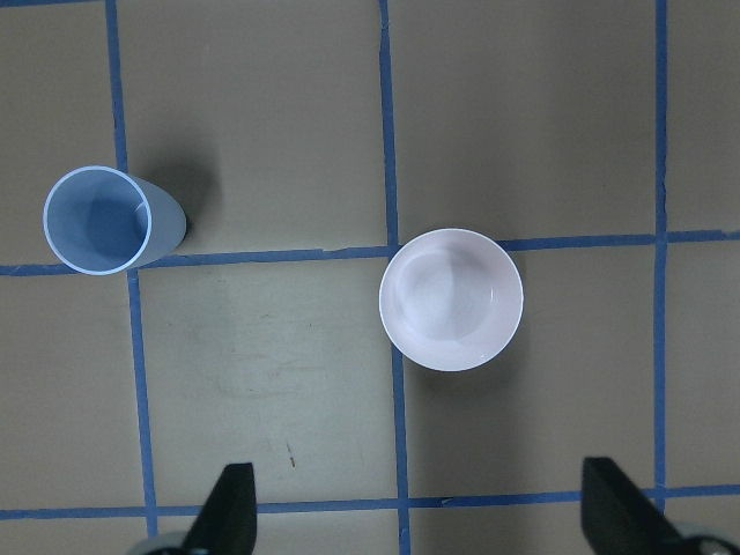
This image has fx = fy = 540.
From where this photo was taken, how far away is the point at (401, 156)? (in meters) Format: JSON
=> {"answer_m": 0.478}
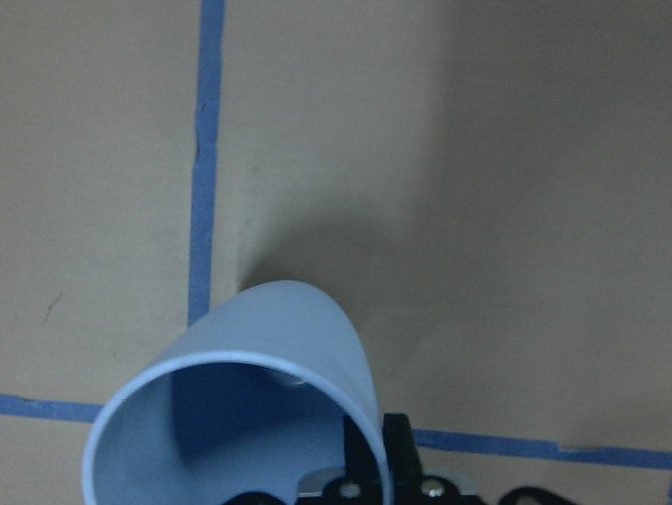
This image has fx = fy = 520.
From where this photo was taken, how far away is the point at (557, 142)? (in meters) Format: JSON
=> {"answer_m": 0.222}
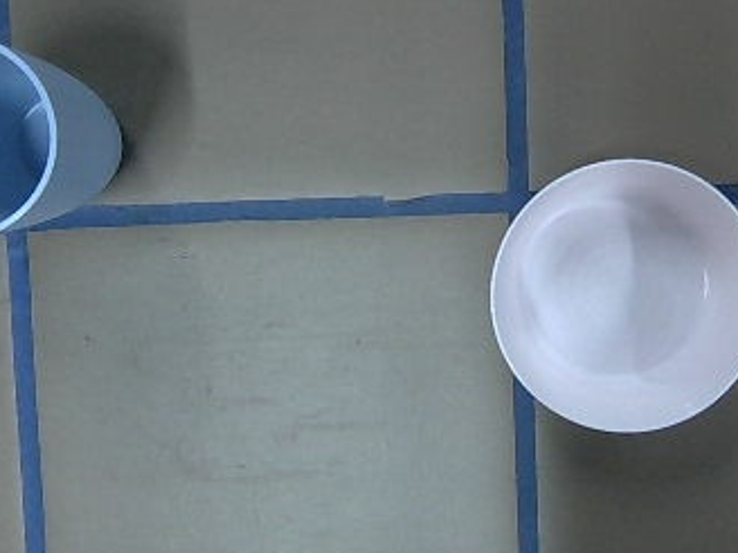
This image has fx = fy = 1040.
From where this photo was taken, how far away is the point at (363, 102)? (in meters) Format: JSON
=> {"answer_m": 0.492}
